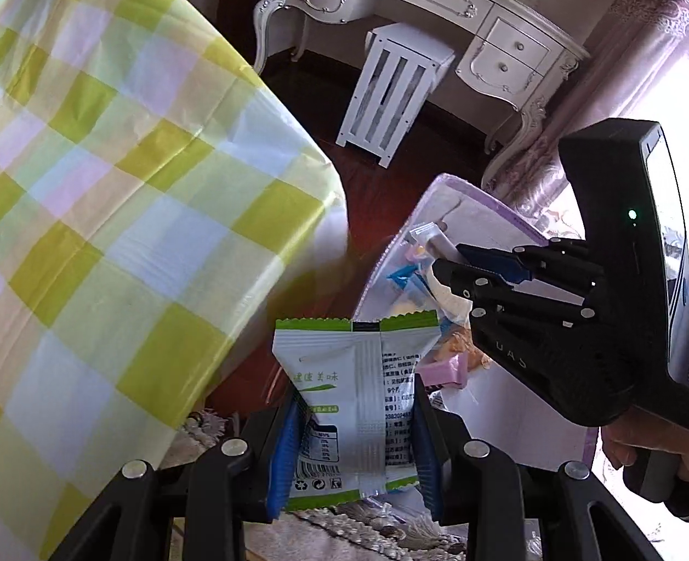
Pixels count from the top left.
From where this photo was taken, how far away is the surface at x=443, y=212, in inches? Round it.
About 15 inches
From where this photo was taken, how far away is the white stool @ x=399, y=85, in inches? Round it.
About 38 inches
From where this photo was taken, how far away is the purple-rimmed box @ x=470, y=200, in inches? Round it.
About 14 inches
From where this photo was taken, how far away is the surface at x=488, y=143, in inches? Round it.
About 61 inches
From where this photo was taken, how far away is the surface at x=130, y=214, in inches? Round it.
About 7 inches
From where this photo was taken, how far away is the surface at x=291, y=78, in inches? Round it.
About 58 inches
If I'm looking through this camera, how far away is the surface at x=513, y=203, in inches? Round it.
About 44 inches
